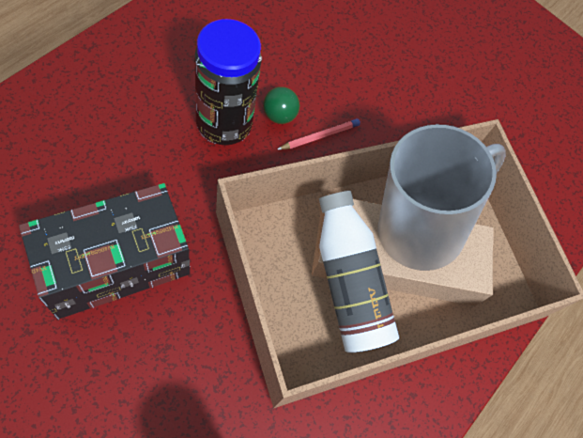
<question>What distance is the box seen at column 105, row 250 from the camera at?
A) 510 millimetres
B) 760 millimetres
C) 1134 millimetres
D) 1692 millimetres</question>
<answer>A</answer>
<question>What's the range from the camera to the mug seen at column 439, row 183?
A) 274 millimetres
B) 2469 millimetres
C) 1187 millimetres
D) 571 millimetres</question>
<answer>D</answer>
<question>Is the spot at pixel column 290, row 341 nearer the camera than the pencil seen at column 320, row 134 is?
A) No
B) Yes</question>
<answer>B</answer>
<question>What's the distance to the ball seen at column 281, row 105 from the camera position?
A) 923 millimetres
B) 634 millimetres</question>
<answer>B</answer>
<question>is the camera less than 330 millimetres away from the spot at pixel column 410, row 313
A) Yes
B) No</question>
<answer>B</answer>
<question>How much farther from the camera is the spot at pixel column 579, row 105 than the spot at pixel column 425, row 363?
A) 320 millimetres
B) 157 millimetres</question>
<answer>B</answer>
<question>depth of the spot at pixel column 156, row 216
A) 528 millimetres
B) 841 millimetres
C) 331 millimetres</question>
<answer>A</answer>
